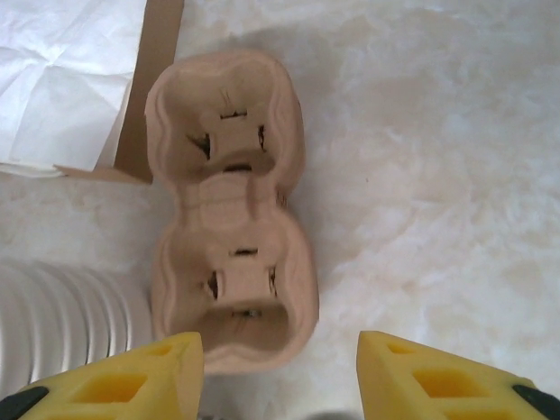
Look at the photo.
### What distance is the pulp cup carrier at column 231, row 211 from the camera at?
9.2 in.

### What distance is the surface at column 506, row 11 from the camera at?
11.7 in.

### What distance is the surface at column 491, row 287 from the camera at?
10.5 in.

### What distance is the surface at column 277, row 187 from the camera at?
9.3 in.

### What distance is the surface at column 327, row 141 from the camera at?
12.1 in.

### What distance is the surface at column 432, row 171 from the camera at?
11.3 in.

